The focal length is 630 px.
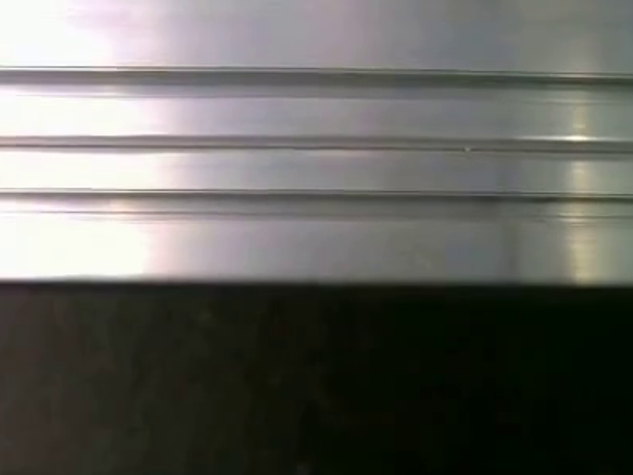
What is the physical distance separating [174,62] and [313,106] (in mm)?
47

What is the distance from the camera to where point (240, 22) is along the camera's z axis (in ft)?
0.695

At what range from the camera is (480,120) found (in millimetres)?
207

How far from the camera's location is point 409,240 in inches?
8.20

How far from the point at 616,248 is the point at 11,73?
208 millimetres

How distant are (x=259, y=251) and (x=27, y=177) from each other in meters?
0.081

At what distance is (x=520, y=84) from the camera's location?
8.11 inches

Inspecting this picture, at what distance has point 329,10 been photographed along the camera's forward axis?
0.690 feet

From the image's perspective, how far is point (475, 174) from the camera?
0.208 metres

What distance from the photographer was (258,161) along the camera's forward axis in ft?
0.697

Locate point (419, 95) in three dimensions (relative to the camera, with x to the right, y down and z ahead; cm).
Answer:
(3.4, -4.7, 20.8)

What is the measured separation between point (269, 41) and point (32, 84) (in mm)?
79

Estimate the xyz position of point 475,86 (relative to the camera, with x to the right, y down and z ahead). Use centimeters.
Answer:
(5.3, -5.0, 20.7)

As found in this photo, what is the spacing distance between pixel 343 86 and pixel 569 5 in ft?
0.261

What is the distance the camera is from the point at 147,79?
0.213m

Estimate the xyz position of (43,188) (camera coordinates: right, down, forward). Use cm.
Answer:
(-9.0, -1.6, 21.6)

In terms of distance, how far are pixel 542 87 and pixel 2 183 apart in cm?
18.2

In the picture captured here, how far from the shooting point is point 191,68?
212 mm
